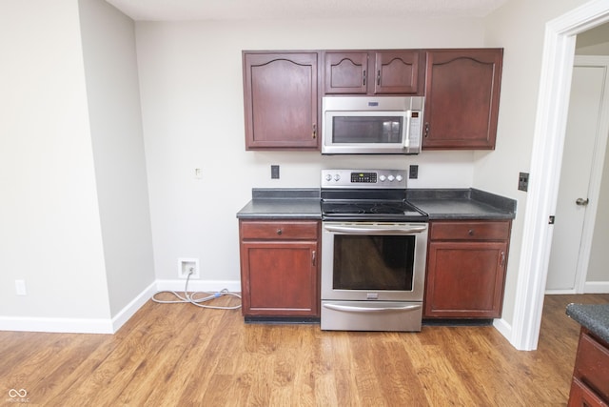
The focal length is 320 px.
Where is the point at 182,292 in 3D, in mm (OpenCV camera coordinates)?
(-1135, 822, 2941)

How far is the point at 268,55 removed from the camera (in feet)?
7.48

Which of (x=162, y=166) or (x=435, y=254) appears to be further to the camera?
(x=162, y=166)

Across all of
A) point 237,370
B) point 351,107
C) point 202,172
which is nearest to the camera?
point 237,370

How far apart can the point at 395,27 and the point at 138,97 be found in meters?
2.18

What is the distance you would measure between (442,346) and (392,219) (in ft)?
3.04

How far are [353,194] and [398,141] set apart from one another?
58cm

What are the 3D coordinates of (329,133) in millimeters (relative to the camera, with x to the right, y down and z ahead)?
(186, -513, 2338)

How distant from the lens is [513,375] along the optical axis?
74.4 inches

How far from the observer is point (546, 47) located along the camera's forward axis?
186 centimetres

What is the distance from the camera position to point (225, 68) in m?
2.62

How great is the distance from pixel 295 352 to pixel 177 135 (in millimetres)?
1980

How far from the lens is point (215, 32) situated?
2.58 m

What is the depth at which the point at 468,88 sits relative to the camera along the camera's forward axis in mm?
2307

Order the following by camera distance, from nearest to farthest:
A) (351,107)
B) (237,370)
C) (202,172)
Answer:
(237,370), (351,107), (202,172)

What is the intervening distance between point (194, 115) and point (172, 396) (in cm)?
206

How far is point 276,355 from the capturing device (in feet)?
6.79

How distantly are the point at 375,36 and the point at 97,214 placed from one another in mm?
2465

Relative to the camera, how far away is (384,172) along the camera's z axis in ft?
8.67

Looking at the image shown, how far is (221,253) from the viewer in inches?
114

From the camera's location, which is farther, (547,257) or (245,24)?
(245,24)

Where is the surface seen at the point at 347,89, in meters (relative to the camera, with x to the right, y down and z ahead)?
(0.32, -0.83, 2.31)

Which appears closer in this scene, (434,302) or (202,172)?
(434,302)
